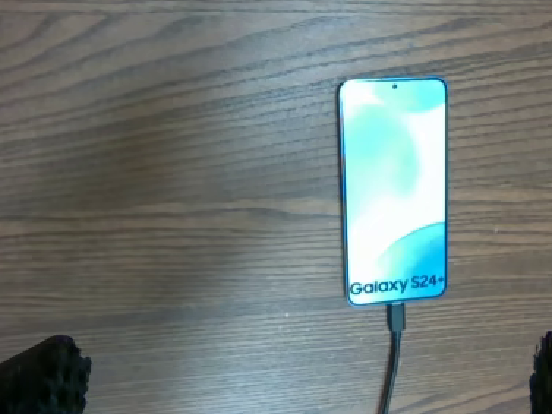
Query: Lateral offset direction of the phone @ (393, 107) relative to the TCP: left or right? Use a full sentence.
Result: In the photo, the phone @ (393, 107) is found to the right of the gripper.
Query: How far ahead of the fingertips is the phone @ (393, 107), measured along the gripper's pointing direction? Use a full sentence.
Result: Along the gripper's pointing direction, the phone @ (393, 107) lies ahead of the fingertips by 0.242 m.
